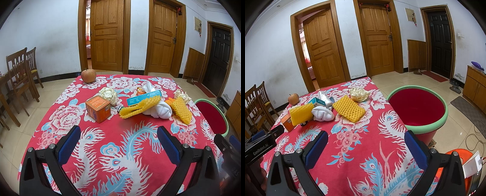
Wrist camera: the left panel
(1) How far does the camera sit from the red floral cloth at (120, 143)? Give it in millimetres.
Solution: About 180 mm.
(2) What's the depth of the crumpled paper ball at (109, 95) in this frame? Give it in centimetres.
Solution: About 25.3 cm.
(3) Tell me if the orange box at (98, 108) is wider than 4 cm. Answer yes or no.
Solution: Yes.
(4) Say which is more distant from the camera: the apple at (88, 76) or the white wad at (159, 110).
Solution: The apple.
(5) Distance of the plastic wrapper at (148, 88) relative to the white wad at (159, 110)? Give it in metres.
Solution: About 0.096 m.
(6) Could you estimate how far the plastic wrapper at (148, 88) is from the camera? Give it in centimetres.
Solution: About 28.0 cm.
